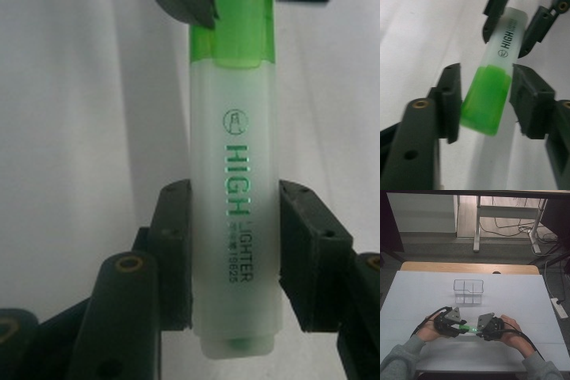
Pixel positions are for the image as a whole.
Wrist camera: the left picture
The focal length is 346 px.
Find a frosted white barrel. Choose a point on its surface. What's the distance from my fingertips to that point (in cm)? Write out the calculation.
Where the fingertips would meet: at (231, 210), depth: about 11.2 cm
Frosted white barrel: at (233, 206), depth: about 7.9 cm
Forward = object depth - fingertip depth = 7.9 - 11.2 = -3.3 cm
Right of the fingertips: about -0.2 cm
Down from the fingertips: about -0.3 cm
Distance = sqrt(forward^2 + right^2 + down^2) = sqrt((-3.3)^2 + (-0.2)^2 + (-0.3)^2) = 3.3 cm
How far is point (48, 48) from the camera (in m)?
0.14
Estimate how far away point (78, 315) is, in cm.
6.5
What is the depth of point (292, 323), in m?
0.14
